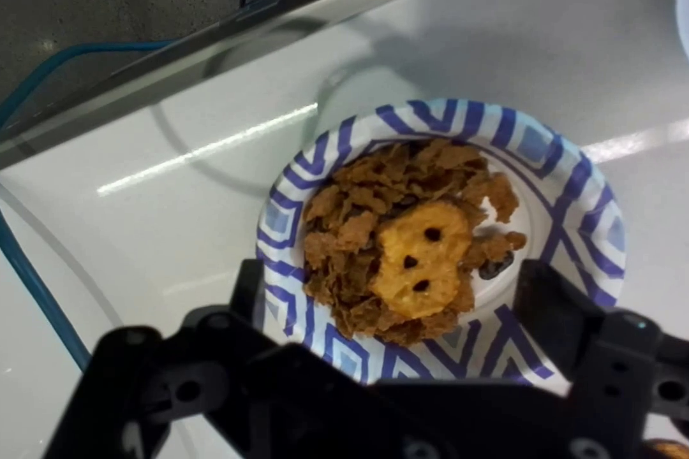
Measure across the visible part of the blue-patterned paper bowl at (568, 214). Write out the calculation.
Real size ≈ 14.3 cm
Edge pixels: (256, 241), (623, 240)
Size in pixels = √((623 - 256)² + (241 - 240)²) = 367 px
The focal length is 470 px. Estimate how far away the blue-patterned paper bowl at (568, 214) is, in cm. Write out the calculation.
Distance from the camera = focal length × real size / size in pixels = 470 × 14.3 / 367 = 18.3 cm
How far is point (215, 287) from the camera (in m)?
0.277
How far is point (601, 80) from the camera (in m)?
0.182
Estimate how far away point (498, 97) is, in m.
0.193
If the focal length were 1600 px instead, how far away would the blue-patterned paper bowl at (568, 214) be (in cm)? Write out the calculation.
Distance from the camera = focal length × real size / size in pixels = 1600 × 14.3 / 367 = 62.3 cm
